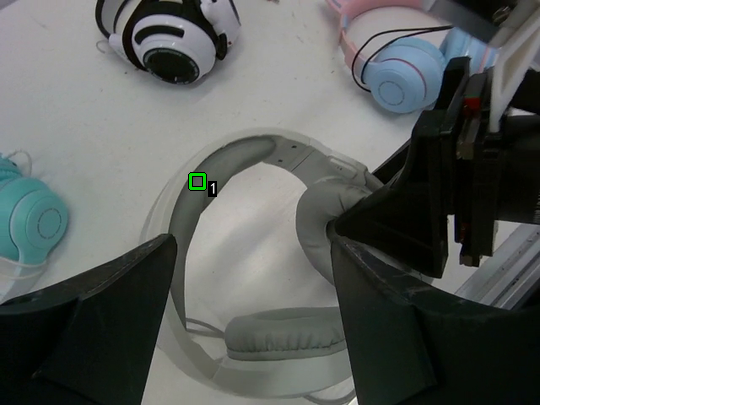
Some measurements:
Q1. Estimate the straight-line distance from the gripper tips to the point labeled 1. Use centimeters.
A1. 7.1 centimetres

